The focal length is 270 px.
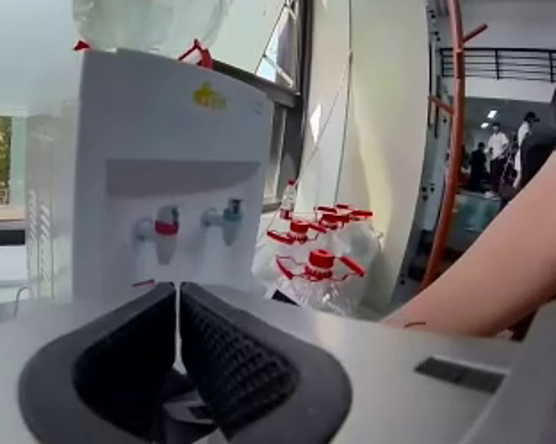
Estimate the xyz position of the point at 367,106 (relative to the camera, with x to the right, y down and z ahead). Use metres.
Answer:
(0.502, -0.575, 1.396)

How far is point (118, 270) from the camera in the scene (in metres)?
0.245

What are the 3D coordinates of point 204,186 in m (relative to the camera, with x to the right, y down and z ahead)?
(-0.085, -0.040, 0.309)

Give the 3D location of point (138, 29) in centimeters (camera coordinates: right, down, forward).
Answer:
(-15.4, -23.0, 23.7)

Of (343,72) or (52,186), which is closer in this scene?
(52,186)

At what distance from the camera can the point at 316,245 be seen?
3.298 ft

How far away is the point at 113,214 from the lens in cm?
21.7

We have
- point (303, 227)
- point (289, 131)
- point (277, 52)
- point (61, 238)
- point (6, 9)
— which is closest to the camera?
point (61, 238)

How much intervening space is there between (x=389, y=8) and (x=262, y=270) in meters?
1.445

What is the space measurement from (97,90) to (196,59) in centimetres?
21.4

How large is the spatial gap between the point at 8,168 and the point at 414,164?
5.575ft

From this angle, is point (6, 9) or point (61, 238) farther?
point (6, 9)

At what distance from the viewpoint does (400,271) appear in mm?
1492

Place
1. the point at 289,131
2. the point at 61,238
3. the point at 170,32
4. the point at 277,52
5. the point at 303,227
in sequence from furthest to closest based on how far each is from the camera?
the point at 289,131 → the point at 277,52 → the point at 303,227 → the point at 170,32 → the point at 61,238

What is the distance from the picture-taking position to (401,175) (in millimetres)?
1397

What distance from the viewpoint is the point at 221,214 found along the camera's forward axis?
1.163 feet

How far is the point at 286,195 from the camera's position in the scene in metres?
1.380

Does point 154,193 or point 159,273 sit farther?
point 159,273

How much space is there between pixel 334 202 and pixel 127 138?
4.815 feet

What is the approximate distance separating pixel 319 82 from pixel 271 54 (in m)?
0.326

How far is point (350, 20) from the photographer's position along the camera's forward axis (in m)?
1.308

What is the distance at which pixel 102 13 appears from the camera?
208mm

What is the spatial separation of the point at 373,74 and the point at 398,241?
2.809 ft
